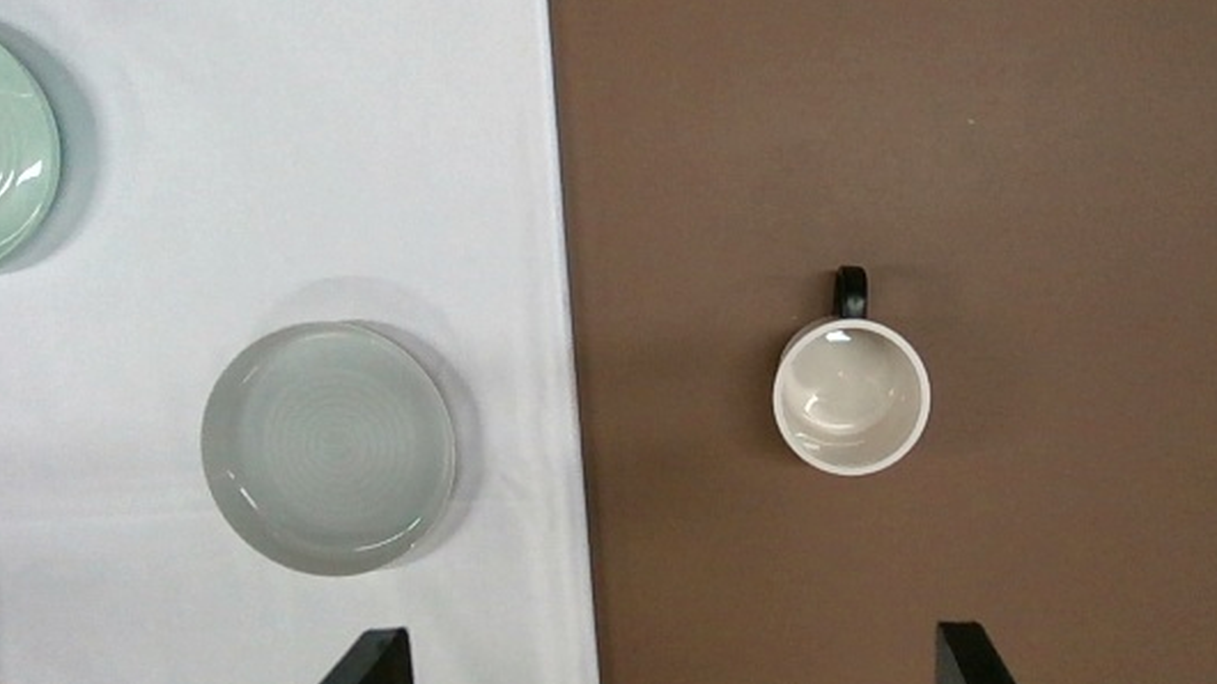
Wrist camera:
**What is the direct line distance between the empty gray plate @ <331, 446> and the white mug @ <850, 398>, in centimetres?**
37.0 centimetres

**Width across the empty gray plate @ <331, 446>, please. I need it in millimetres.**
183 millimetres

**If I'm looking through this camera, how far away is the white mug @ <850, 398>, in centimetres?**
61.4 centimetres

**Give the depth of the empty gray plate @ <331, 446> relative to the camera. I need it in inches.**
24.9 inches

